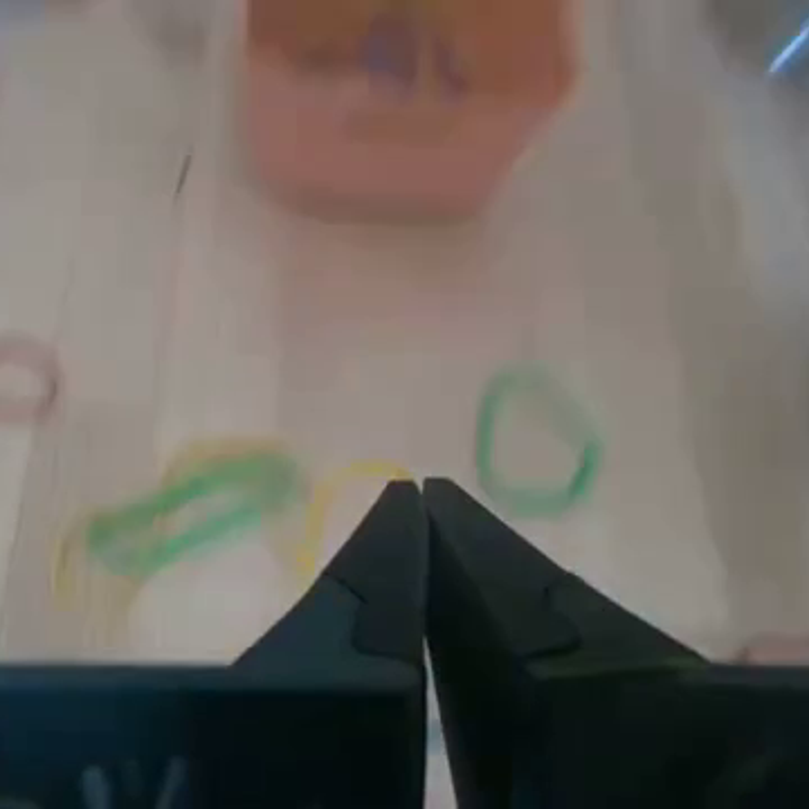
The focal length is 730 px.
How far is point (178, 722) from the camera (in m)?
0.03
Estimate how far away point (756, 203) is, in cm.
40.3
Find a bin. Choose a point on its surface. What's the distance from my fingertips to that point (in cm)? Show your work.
Where the fingertips would meet: at (403, 529), depth ≈ 10.9 cm
Bin: at (389, 93), depth ≈ 27.7 cm
Forward = object depth - fingertip depth = 27.7 - 10.9 = 16.8 cm
Right of the fingertips ≈ 1.1 cm
Down from the fingertips ≈ -13.7 cm
Distance = √(forward² + right² + down²) = √(16.8² + 1.1² + (-13.7)²) = 21.7 cm
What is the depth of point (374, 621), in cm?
6.5
